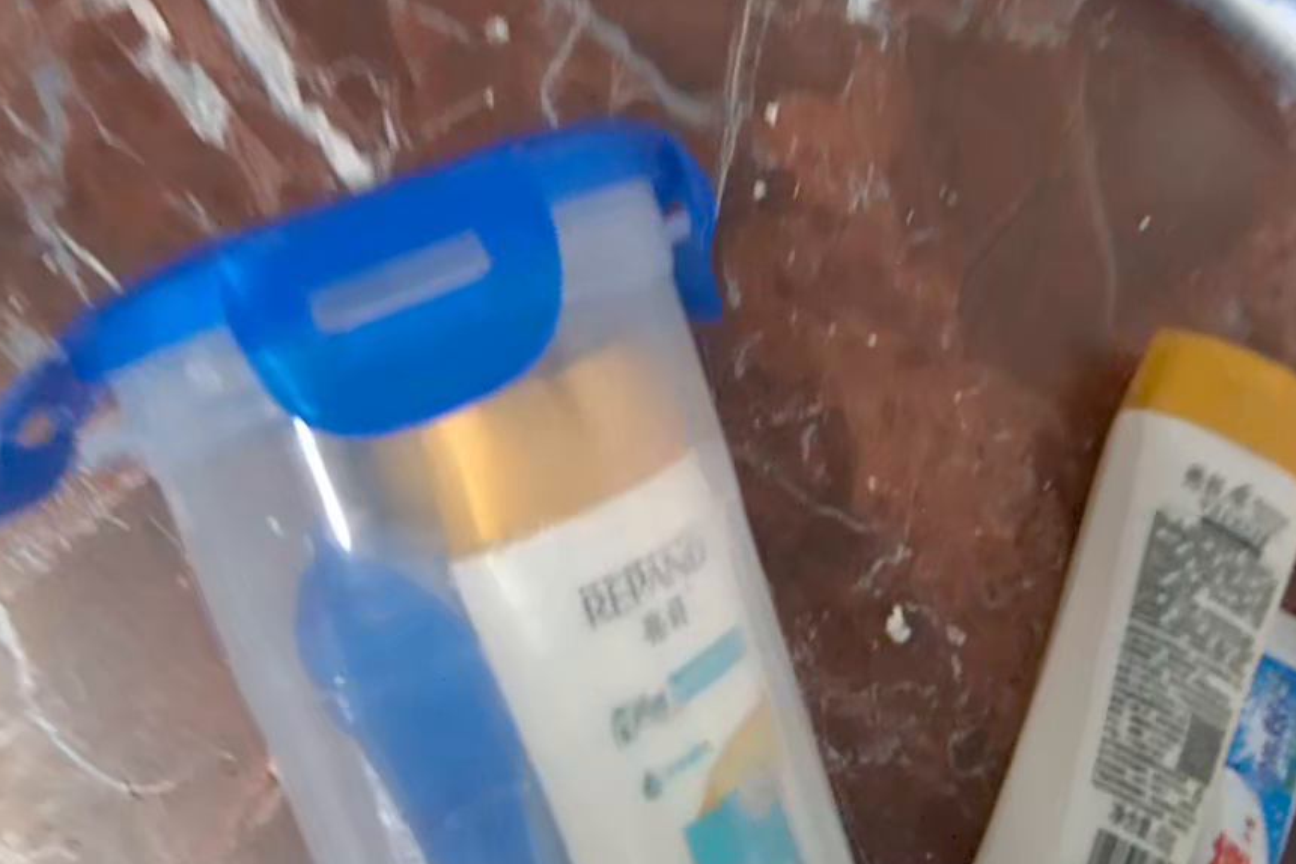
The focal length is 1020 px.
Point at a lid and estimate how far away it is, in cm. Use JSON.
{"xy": [389, 304], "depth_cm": 10.3}
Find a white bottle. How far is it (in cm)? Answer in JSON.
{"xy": [1201, 505], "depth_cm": 19.4}
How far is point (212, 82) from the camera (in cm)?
19.2
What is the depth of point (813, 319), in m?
0.209
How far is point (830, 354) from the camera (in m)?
0.209
